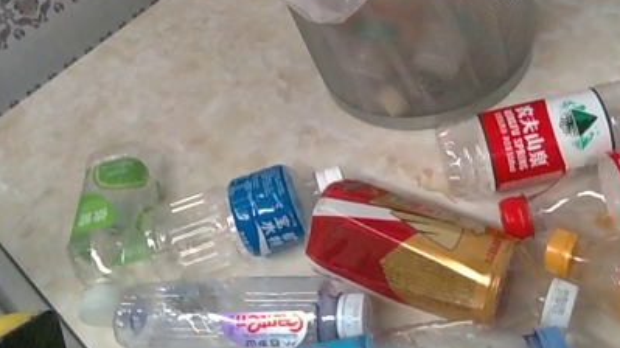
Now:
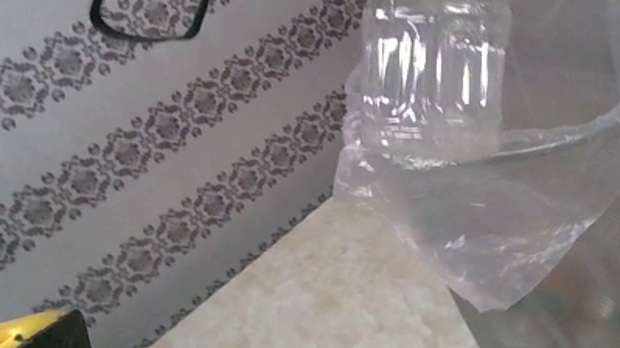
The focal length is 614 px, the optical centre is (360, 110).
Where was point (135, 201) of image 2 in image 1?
out of view
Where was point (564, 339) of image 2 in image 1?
[401, 64]
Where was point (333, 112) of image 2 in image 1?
out of view
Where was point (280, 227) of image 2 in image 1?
[141, 7]
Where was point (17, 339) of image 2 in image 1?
on the gripper
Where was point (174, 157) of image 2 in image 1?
out of view
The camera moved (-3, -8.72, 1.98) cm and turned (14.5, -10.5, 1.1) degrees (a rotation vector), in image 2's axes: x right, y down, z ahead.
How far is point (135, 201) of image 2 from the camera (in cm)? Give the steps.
Match in image 1: out of view, so can't triangulate
Depth by eye ≈ 78.0 cm
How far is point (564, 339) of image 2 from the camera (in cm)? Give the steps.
Match in image 1: (401, 64)
Lens distortion: small
Without the rotation = (401, 64) rotated by (-14.5, 10.5, -1.1) degrees = (519, 220)
Disparity in y = 220 - 339 = -119 px
Pixels from centre = 220 - 110 = 110 px
Depth = (focal length · move down - pixels from centre · move ahead) / disparity = (614 · (-8.72) - 110 · 1.98) / (-119) = (-5354.08 - 217.8) / (-119) = -5571.88 / (-119) = 46.8 cm
